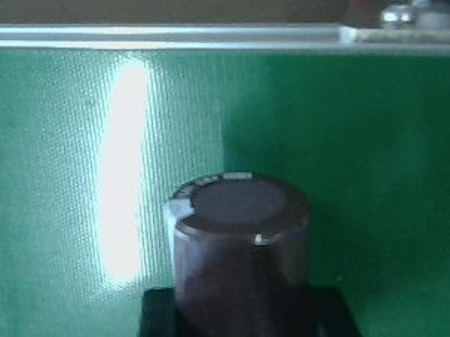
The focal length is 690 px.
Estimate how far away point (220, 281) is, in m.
0.139
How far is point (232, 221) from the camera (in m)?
0.142
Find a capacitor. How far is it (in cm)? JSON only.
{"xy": [238, 224], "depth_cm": 14.1}
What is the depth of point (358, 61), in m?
0.148
